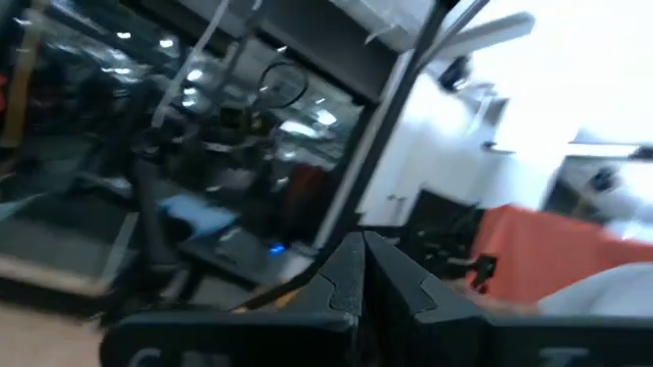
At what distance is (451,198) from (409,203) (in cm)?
41.3

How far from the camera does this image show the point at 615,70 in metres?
2.251

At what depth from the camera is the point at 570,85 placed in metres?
2.549

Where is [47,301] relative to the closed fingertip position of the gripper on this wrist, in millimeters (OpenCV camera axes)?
(-548, 199, 513)

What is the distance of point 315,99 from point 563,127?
93.34 inches

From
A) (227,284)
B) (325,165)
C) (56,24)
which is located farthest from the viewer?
(325,165)

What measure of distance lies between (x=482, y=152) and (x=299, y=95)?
196.0 centimetres

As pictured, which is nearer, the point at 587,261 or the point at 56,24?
the point at 587,261

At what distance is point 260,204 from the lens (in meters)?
3.650

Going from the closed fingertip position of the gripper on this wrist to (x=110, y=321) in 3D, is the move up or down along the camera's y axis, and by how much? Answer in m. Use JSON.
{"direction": "down", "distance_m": 0.251}

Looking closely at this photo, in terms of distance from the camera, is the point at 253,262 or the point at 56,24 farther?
the point at 56,24

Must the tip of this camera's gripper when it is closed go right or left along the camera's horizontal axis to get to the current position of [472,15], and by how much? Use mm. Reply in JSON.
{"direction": "right", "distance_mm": 296}

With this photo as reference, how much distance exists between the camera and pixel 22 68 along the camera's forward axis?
2096mm

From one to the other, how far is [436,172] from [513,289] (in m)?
1.300

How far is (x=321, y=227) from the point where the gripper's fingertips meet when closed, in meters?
3.675

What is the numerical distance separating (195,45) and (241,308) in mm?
2914

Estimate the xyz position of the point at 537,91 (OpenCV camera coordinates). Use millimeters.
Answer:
(1771, -817, 2792)

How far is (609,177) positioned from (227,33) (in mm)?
3501

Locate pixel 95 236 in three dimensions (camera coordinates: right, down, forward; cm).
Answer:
(-200.3, 42.1, 279.7)

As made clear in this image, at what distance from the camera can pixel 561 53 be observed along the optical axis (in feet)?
7.807

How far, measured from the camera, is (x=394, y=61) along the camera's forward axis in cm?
367.9

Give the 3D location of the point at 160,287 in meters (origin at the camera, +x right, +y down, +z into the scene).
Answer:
(-0.359, 0.215, 0.698)

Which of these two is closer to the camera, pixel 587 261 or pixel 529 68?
pixel 587 261

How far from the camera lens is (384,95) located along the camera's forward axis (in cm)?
366.7

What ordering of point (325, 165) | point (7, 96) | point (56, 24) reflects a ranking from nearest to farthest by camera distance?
point (7, 96) < point (56, 24) < point (325, 165)

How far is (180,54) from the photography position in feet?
9.823

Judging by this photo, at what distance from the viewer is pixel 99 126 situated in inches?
112.27
